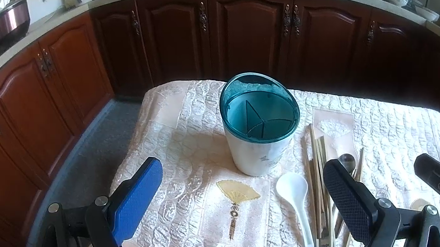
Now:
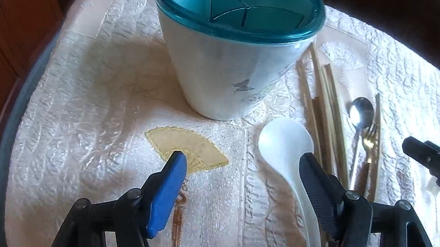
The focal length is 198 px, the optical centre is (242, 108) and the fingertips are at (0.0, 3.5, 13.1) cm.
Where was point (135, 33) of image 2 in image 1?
[202, 128]
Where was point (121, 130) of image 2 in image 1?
[202, 182]
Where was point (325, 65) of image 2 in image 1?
[320, 137]
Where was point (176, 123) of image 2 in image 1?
[232, 178]
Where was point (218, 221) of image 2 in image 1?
[254, 225]
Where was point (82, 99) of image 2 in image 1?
[173, 165]
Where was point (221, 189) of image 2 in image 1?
[256, 209]
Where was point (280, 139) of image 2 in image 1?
[289, 185]
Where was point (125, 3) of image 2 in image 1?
[191, 107]
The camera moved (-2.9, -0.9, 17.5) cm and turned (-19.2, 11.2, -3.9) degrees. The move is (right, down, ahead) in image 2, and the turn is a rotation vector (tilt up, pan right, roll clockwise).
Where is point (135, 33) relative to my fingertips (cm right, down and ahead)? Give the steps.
Match in image 1: (202, 128)
Lens distortion: too large to triangulate
Depth by eye ~ 20.9 cm
Right of the camera ~ -13.3 cm
Down from the camera ~ -9.4 cm
Offset = (right, down, depth) - fingertips = (-13.3, -9.4, 20.9) - (0.0, 3.5, 13.1) = (-13.3, -12.9, 7.8) cm
Would the fingertips close on that exact spot? no
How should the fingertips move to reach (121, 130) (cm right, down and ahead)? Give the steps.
Match in image 1: (202, 182)
Lens distortion: too large to triangulate
Depth by eye ~ 16.4 cm
Right of the camera ~ -11.6 cm
Down from the camera ~ 2.1 cm
Offset = (right, down, depth) - fingertips = (-11.6, 2.1, 16.4) - (0.0, 3.5, 13.1) = (-11.6, -1.4, 3.3) cm
Would the fingertips close on that exact spot? no
